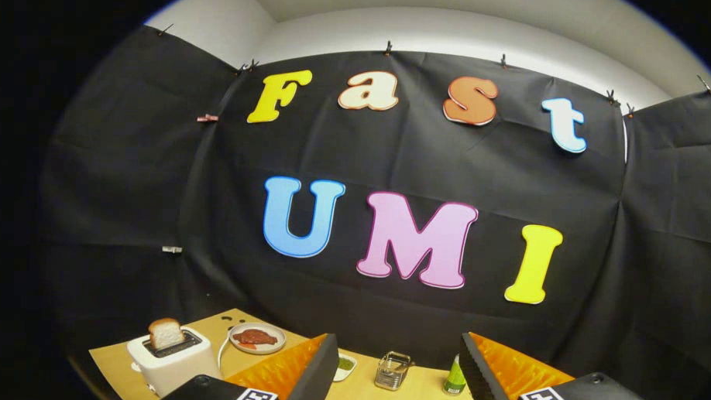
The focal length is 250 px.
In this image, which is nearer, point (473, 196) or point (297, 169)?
point (473, 196)

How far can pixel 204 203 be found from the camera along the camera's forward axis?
1.076m

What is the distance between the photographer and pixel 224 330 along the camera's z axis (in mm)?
713

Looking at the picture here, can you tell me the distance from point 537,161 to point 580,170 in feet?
0.584

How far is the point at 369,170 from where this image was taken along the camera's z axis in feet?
2.774

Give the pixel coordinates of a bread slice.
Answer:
(166, 333)

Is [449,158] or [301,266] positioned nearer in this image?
[449,158]

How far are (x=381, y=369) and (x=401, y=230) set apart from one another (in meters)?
0.483

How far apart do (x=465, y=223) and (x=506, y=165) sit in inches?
10.32

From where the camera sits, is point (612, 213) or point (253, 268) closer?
point (612, 213)

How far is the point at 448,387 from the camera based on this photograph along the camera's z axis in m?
0.454

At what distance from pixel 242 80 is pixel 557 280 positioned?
71.83 inches

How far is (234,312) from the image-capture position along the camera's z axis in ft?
2.937

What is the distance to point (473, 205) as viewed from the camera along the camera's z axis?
72.2cm

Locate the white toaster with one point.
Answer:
(172, 364)

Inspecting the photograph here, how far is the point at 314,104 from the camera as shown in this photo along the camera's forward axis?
0.978m

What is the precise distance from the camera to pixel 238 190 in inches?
40.06

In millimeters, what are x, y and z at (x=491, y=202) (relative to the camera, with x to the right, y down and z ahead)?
(416, -3, 706)

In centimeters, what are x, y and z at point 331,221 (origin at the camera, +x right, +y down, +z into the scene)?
(-8.3, 8.1, 85.4)
